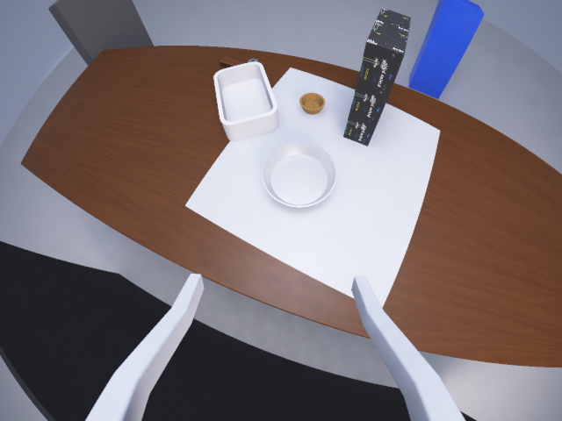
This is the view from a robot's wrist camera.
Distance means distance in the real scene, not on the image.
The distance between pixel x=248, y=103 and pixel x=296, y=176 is 0.201 m.
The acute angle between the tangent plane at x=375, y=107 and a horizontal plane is 90°.
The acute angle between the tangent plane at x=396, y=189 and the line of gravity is 90°.
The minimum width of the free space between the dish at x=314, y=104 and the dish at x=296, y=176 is 0.084 m.
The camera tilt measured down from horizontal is 70°.
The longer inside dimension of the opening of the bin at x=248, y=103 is 0.157 m.
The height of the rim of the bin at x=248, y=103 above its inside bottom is 0.045 m.
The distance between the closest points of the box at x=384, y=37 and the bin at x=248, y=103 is 0.127 m.
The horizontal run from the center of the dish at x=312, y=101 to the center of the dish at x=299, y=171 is 0.171 m.
